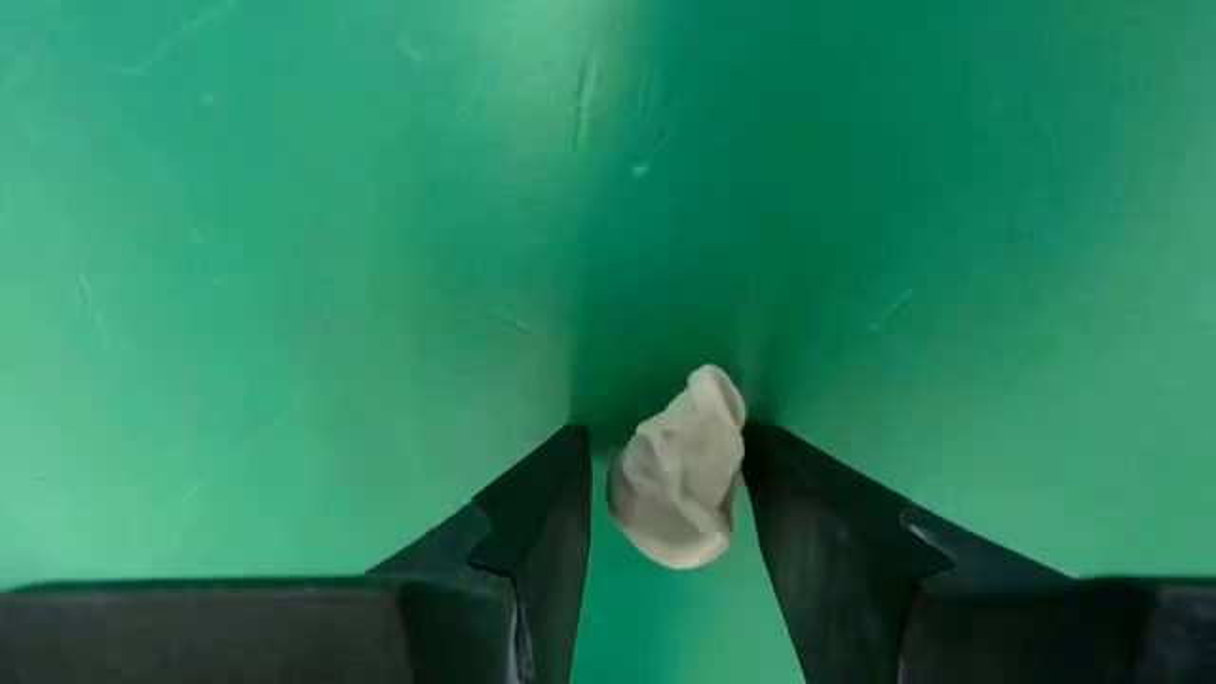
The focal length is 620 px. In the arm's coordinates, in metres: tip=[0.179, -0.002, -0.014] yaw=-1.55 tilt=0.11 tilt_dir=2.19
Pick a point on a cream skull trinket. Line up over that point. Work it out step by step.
Cream skull trinket: pixel (679, 472)
Going straight down, the gripper lands at: (671, 455)
Error right in the picture: about 0.001 m
Error up in the picture: about 0.005 m (measured parallel to the ground, though from here the point appears below the landing spot)
Picture right, in the arm's axes = (cos(yaw), sin(yaw)) = (cos(-1.55), sin(-1.55)) = (0.021, -1.000)
Picture up, in the arm's axes = (-sin(yaw), cos(yaw)) = (1.000, 0.021)
Move = error right * picture right + error up * picture up = 0.001 * (0.021, -1.000) + 0.005 * (1.000, 0.021) = (0.005, -0.001) m
Target = tip + move = (0.179, -0.002) + (0.005, -0.001) = (0.184, -0.003) m
Distance to move = sqrt(0.005^2 + (-0.001)^2) = 0.005 m
Lined up already (within 0.02 m)? 0.005 < 0.02, so yes
